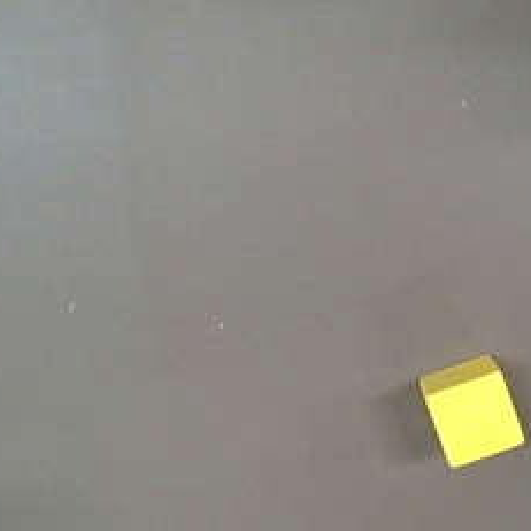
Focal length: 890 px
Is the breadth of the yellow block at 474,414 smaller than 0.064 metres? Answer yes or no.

Yes.

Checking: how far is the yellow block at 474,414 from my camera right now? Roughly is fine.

Roughly 55 centimetres.

